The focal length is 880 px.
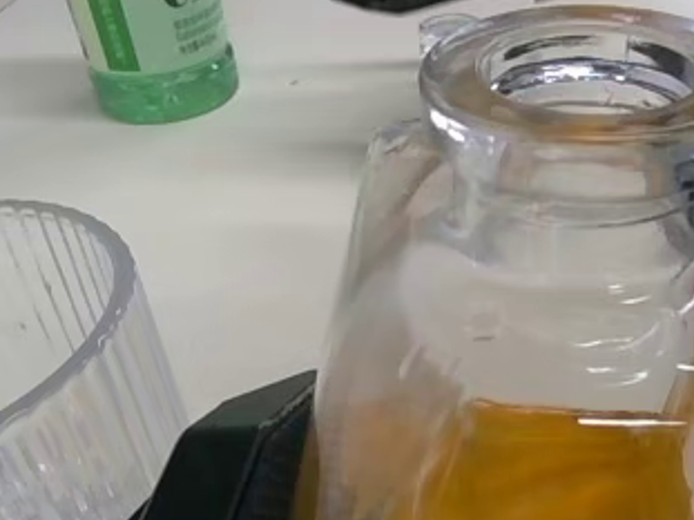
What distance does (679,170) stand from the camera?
7.6 centimetres

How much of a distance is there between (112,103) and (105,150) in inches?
1.10

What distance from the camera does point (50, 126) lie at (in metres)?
0.401

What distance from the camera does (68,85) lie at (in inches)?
17.14

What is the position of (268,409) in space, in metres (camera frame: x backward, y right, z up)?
(-0.092, -0.008, -0.015)

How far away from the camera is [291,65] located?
43.4 centimetres

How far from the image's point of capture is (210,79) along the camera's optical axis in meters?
0.399

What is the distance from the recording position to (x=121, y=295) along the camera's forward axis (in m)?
0.138

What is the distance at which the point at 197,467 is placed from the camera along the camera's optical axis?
0.079m

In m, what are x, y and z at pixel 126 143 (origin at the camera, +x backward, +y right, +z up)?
(-0.384, -0.090, 0.048)

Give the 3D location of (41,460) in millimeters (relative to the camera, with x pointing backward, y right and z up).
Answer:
(-122, -40, -26)

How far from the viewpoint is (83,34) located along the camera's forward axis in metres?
0.390

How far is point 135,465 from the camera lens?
5.48 inches
